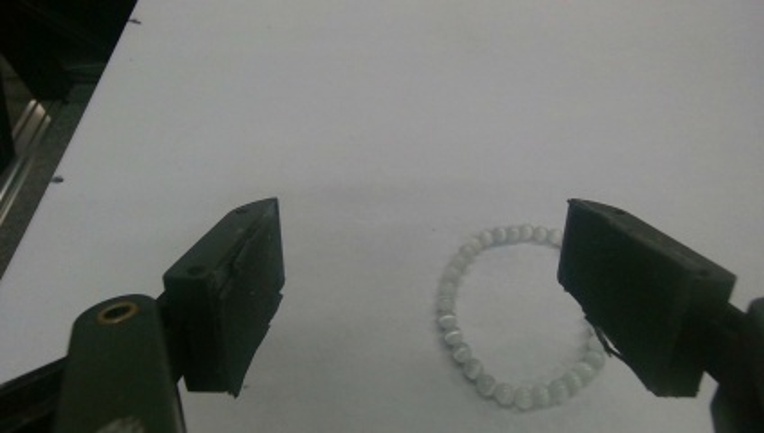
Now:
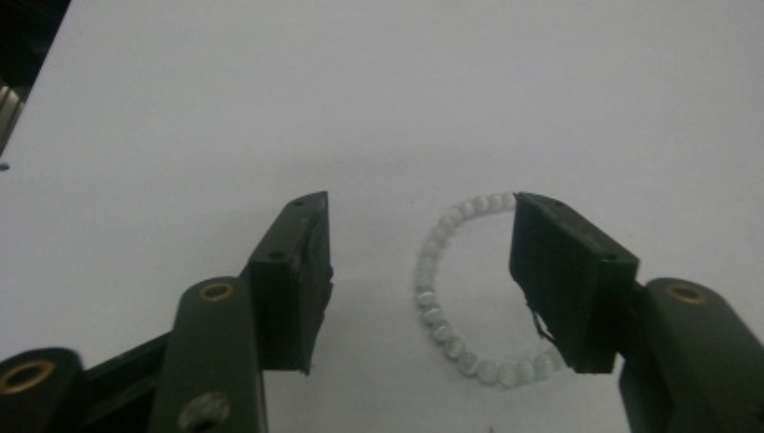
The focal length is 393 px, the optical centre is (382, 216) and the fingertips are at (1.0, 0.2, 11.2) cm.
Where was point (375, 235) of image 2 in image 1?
[399, 259]
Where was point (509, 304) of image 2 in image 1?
[527, 329]
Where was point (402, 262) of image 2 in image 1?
[424, 286]
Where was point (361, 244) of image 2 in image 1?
[385, 267]
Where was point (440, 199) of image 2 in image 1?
[461, 228]
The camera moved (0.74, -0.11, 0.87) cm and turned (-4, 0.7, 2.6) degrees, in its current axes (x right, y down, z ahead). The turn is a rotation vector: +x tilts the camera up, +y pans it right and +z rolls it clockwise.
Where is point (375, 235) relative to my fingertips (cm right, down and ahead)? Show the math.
Match in image 1: (399, 259)
Lens distortion: small
Without the rotation = (399, 259) rotated by (4, -0.7, -2.6) degrees = (395, 231)
Shift in x = 395 - 375 = 20 px
Pixels from centre = 395 - 382 = 13 px
Depth = (focal length · move right - pixels from centre · move ahead) / shift = (393 · 0.74 - 13 · 0.87) / 20 = (290.82 - 11.31) / 20 = 279.51 / 20 = 14.0 cm
Right of the camera = (x - centre x) · depth / focal length = (375 - 382) · 14.0 / 393 = -0.2 cm
Down from the camera = (y - centre y) · depth / focal length = (235 - 216) · 14.0 / 393 = 0.7 cm
Offset = (right, down, depth) - fingertips = (-0.2, 0.7, 14.0) - (1.0, 0.2, 11.2) = (-1.2, 0.5, 2.8) cm
Between the fingers? no
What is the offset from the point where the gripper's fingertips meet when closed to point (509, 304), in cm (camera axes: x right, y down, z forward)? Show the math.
Match in image 1: (527, 329)
Lens distortion: small
Without the rotation = (527, 329) rotated by (4, -0.7, -2.6) degrees = (523, 293)
Shift in x = 523 - 509 = 14 px
Pixels from centre = 523 - 382 = 141 px
Depth = (focal length · move right - pixels from centre · move ahead) / shift = (393 · 0.74 - 141 · 0.87) / 14 = (290.82 - 122.67) / 14 = 168.15 / 14 = 12.0 cm
Right of the camera = (x - centre x) · depth / focal length = (509 - 382) · 12.0 / 393 = 3.9 cm
Down from the camera = (y - centre y) · depth / focal length = (304 - 216) · 12.0 / 393 = 2.7 cm
Offset = (right, down, depth) - fingertips = (3.9, 2.7, 12.0) - (1.0, 0.2, 11.2) = (2.9, 2.5, 0.8) cm
Between the fingers? no
